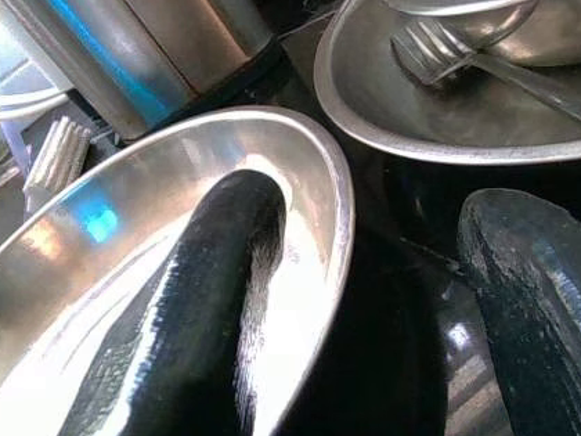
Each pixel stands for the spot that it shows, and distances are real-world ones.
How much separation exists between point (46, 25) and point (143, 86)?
0.054 meters

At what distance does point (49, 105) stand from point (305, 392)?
1.286 feet

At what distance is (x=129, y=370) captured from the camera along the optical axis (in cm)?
5.9

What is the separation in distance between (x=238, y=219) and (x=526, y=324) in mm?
40

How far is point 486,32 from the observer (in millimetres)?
157

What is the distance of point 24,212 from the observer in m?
0.357

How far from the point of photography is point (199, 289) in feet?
0.210

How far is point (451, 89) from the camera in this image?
18.8 centimetres

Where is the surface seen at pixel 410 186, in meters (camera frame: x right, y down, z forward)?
(0.038, -0.010, 0.173)

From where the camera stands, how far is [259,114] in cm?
18.1

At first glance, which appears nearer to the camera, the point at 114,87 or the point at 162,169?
the point at 162,169

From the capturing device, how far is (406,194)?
0.563 ft

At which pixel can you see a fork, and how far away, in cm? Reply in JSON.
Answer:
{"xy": [531, 75], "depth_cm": 14.6}

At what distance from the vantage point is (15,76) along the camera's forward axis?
1.501 ft

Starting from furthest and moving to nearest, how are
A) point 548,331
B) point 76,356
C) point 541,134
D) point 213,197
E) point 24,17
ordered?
1. point 24,17
2. point 76,356
3. point 541,134
4. point 213,197
5. point 548,331

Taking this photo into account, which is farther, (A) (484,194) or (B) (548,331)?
(A) (484,194)

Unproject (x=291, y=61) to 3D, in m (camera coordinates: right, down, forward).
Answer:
(0.001, -0.083, 0.290)

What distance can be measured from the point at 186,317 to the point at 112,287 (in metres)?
0.175
